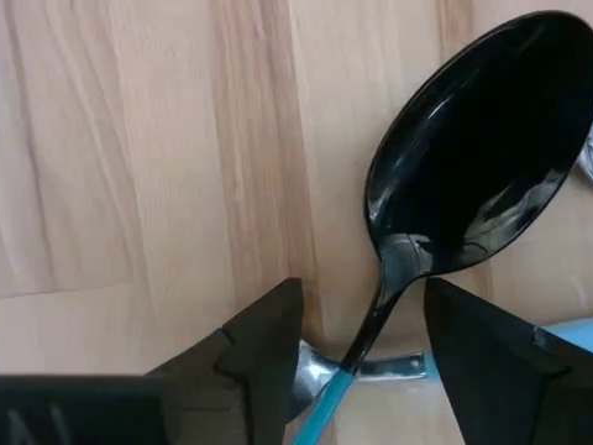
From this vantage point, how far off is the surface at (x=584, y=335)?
The surface at (x=584, y=335) sits about 9.2 centimetres away.

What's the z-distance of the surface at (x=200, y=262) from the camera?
I'd estimate 10.5 centimetres.

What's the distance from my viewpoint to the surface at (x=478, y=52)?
The camera is 8.1 centimetres from the surface at (x=478, y=52).

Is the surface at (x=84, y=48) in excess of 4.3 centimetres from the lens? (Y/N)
Y

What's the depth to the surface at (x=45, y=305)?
Maybe 10.9 centimetres.

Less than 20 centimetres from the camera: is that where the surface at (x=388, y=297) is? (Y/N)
Y

